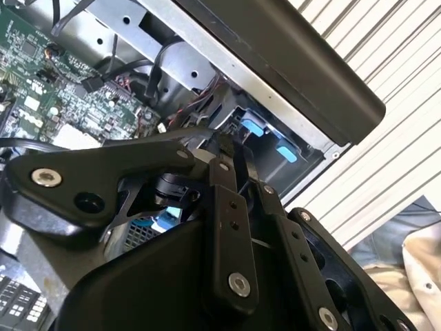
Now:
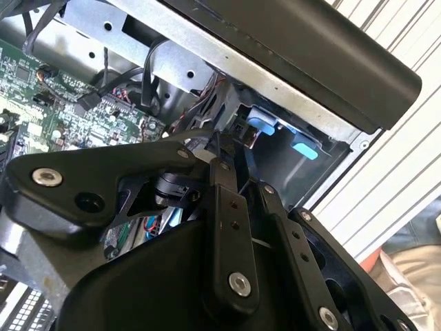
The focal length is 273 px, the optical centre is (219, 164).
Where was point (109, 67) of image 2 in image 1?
[115, 55]
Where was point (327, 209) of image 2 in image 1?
hidden
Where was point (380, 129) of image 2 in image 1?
[349, 144]
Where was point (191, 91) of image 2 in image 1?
[193, 89]
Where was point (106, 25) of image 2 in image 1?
[125, 18]
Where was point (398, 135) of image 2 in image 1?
[368, 155]
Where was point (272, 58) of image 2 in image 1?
[269, 71]
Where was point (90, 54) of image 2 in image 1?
[98, 40]
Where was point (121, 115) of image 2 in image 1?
[120, 102]
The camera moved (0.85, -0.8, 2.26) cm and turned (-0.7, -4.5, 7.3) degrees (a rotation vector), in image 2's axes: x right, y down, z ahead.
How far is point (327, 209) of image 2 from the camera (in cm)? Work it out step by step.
In image 1: hidden, so can't triangulate
Depth ≈ 38.9 cm
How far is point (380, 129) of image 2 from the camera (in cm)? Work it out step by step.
In image 1: (349, 144)
Lens distortion: small
With the camera's turn undone = (349, 144) rotated by (0.7, 4.5, -7.3) degrees = (372, 121)
Shift in x = 372 - 380 = -8 px, too small to triangulate
Depth ≈ 14.6 cm
